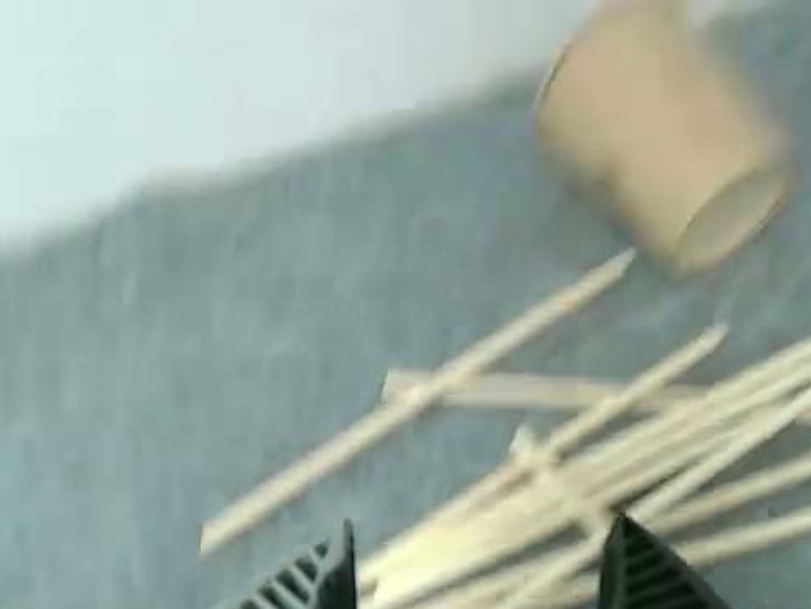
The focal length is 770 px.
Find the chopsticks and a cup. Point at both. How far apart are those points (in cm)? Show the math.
Chopsticks: at (628, 494), depth ~ 26.4 cm
Cup: at (663, 143), depth ~ 27.7 cm
Offset across the image ~ 12.6 cm
Depth offset = 27.7 - 26.4 = 1.3 cm
Straight-line distance = sqrt(offset across the image**2 + depth offset**2) = sqrt(12.6**2 + 1.3**2) = 12.7 cm
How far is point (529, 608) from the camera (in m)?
0.252
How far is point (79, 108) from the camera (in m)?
0.360
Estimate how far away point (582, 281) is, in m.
0.320
